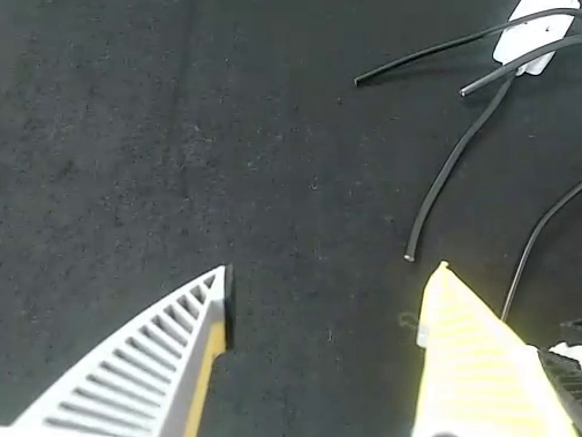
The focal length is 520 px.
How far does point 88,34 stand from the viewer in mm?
303

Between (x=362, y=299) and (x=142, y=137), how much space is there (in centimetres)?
14.1

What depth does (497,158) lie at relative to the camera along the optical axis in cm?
27.1

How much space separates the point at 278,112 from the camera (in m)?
0.282

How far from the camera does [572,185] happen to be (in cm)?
26.5

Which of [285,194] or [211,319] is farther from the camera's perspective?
[285,194]

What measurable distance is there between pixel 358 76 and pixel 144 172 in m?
0.128

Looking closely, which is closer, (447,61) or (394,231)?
(394,231)

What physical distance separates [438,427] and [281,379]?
0.520 feet

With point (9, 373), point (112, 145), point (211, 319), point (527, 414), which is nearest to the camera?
point (527, 414)

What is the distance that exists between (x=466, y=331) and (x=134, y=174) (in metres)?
0.205

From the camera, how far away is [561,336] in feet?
0.779

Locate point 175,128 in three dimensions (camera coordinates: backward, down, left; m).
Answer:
(-0.278, -0.048, 0.062)

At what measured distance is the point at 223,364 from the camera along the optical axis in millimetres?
232

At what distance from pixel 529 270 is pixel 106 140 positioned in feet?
0.719

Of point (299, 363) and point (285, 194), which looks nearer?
point (299, 363)

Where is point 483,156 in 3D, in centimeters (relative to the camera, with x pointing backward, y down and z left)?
(-27.1, -3.2, -9.7)

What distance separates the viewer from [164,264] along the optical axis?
0.816 feet

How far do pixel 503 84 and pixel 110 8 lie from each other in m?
0.232

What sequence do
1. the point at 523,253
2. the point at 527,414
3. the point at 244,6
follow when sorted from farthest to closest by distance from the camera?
the point at 244,6
the point at 523,253
the point at 527,414

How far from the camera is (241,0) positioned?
31.2 cm

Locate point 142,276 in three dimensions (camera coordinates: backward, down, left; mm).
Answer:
(-247, 27, 71)

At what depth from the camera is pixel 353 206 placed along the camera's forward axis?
26.1cm
